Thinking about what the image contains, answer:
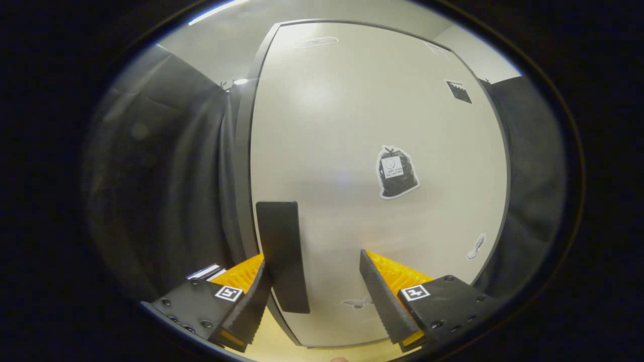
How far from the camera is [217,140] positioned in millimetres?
696

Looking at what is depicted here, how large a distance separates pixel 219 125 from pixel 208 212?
0.53 m

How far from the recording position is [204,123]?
0.60 meters

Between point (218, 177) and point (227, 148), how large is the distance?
6.90 inches

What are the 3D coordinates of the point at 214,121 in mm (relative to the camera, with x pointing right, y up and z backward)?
(-594, 405, -665)

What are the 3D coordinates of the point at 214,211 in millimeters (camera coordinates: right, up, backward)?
(-540, -135, -658)

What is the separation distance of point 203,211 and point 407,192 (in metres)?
0.79

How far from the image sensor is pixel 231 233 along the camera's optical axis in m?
0.69

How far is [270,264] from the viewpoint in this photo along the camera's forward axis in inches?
4.33

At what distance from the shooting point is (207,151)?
2.081 ft

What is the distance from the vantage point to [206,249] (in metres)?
0.56

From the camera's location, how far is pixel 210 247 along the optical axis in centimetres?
59.0

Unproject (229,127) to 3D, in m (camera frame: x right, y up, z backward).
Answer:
(-0.515, 0.367, -0.715)

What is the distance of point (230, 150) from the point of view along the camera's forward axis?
707mm

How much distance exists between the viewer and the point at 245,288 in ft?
0.24
